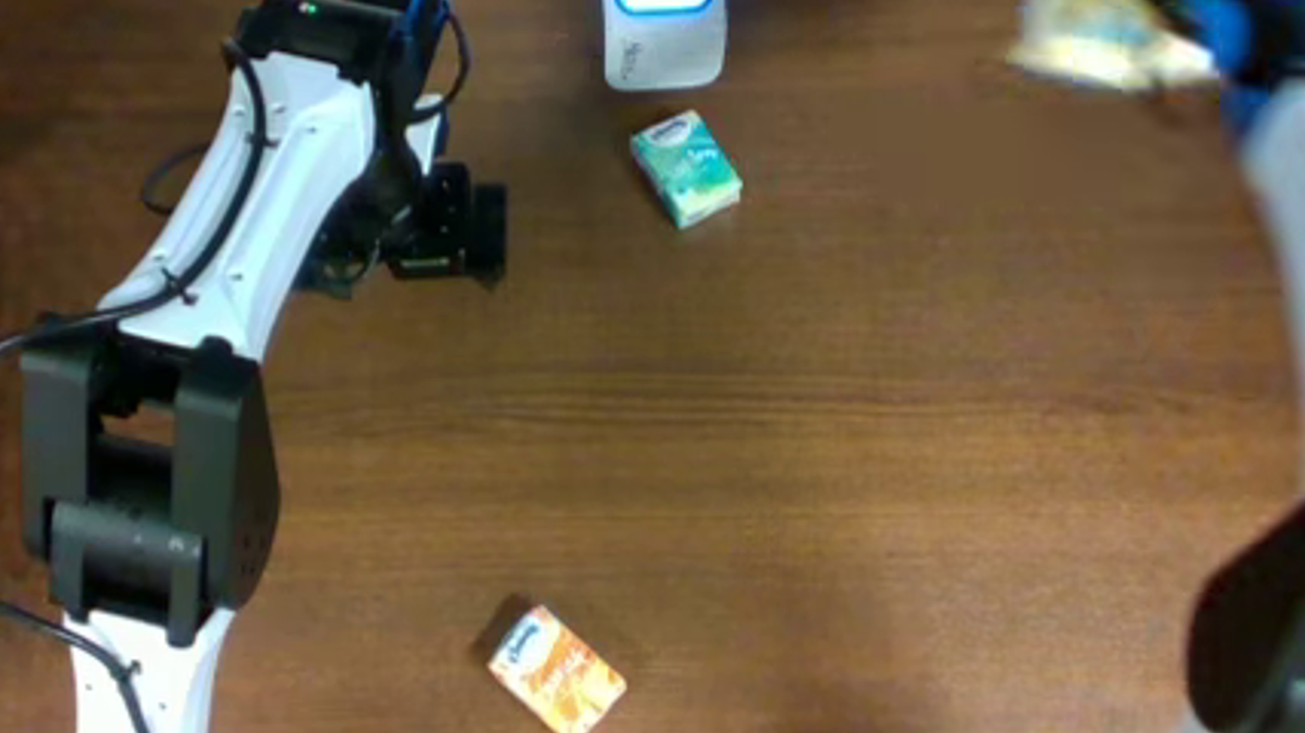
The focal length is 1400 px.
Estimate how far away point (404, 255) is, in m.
0.832
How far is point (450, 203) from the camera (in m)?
0.843
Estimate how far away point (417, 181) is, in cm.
80.8
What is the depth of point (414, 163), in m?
0.800
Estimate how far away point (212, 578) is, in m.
0.572
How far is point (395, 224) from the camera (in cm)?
81.1
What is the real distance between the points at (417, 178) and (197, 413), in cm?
30.2
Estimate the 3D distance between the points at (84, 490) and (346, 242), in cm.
30.9
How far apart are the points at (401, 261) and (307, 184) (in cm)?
21.0
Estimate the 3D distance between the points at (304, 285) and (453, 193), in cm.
11.0
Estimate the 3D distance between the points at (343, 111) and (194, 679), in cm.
26.7
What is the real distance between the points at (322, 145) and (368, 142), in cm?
4.9
